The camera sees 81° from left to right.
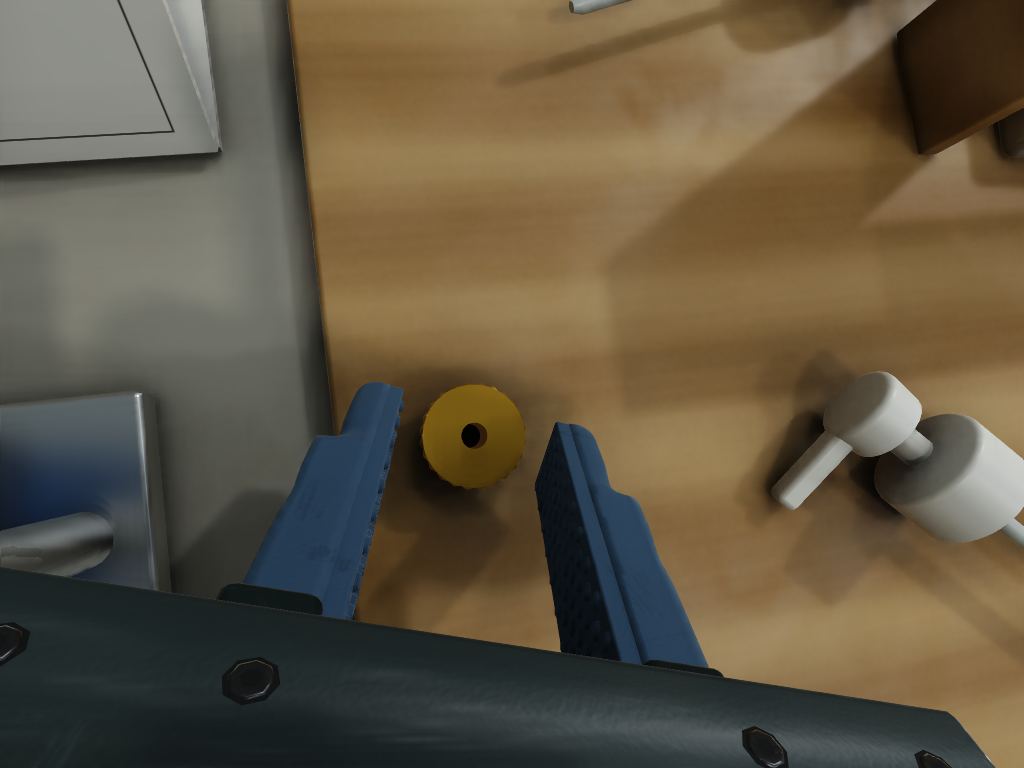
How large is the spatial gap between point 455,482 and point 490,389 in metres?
0.025

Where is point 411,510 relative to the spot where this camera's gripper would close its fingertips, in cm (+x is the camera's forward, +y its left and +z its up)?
(1.3, 1.7, -2.1)

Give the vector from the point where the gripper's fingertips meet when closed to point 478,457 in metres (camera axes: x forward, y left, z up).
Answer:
(0.002, -0.001, -0.005)

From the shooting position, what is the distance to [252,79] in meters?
0.175

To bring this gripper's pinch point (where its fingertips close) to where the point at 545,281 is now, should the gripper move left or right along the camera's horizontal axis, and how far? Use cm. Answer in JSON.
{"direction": "right", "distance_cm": 2.0}

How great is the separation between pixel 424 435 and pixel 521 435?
2.5 cm

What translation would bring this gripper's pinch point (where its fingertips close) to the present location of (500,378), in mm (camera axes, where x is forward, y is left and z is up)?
(20, -7, 15)

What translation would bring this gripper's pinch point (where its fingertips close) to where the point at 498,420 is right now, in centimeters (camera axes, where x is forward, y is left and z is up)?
(0.4, -0.7, 0.4)

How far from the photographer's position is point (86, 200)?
16.4 centimetres

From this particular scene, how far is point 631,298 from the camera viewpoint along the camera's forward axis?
0.181 meters

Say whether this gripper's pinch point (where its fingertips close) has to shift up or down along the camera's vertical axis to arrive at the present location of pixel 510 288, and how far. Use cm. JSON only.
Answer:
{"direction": "up", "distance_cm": 4.2}

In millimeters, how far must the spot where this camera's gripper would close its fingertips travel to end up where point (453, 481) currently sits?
12

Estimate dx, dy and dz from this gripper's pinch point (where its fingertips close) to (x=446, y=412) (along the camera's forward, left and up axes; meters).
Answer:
(0.002, 0.007, 0.006)

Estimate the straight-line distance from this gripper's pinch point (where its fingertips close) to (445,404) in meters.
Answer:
0.011

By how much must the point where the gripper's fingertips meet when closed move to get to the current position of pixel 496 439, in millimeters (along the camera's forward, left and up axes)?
(3, -6, -1)

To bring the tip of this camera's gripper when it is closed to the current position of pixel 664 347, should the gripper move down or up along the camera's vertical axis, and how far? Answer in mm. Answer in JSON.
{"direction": "up", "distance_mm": 25}

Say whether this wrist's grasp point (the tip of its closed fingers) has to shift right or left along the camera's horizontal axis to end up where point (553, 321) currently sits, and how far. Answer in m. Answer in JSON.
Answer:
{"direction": "right", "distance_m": 0.022}

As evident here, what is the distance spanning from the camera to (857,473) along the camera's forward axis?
189 millimetres

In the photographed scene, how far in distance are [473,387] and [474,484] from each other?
0.98 inches

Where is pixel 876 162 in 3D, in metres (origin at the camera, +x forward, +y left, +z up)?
(0.201, -0.122, 0.074)
